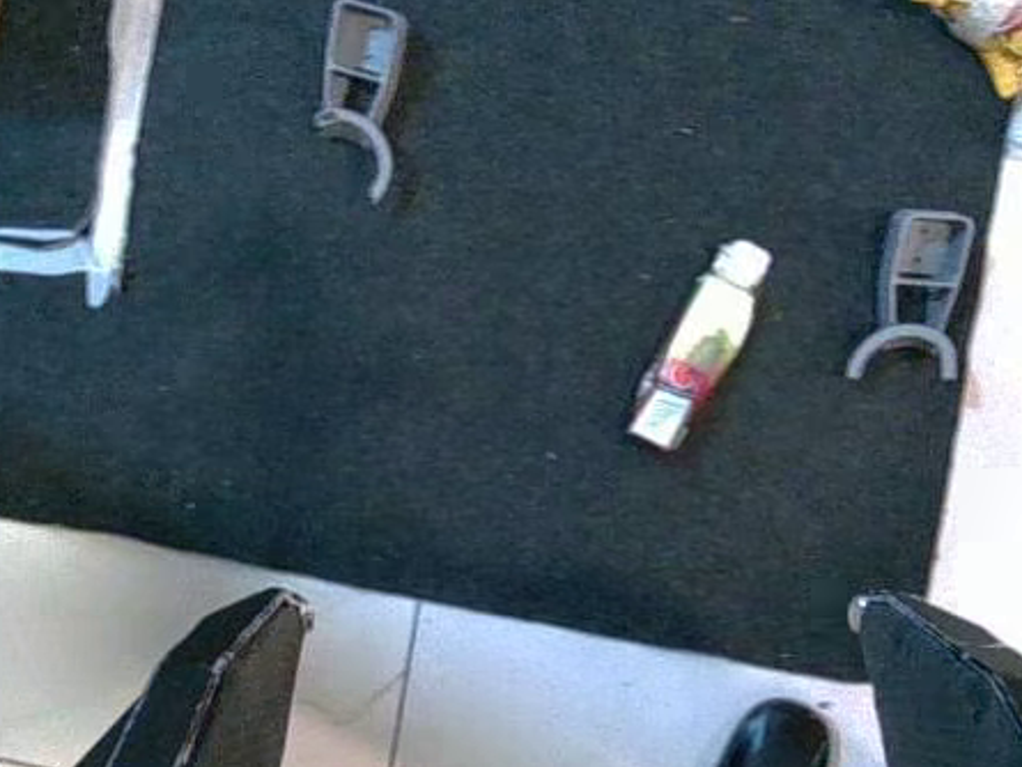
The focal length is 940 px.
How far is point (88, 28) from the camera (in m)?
0.683
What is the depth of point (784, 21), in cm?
63.8
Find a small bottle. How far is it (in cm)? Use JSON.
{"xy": [694, 347], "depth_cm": 64.4}
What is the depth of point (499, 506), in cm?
65.9
